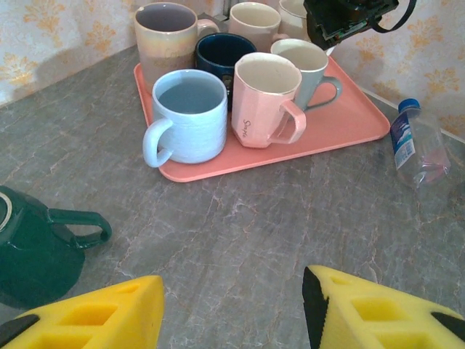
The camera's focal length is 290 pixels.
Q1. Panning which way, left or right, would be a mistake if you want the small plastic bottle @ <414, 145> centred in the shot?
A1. Left

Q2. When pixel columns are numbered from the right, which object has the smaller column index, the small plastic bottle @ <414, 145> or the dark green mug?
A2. The small plastic bottle

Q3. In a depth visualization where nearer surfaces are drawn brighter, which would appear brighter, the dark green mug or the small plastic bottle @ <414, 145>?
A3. The dark green mug

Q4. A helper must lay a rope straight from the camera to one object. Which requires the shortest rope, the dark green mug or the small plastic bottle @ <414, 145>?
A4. The dark green mug

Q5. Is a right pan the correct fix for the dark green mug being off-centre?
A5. No

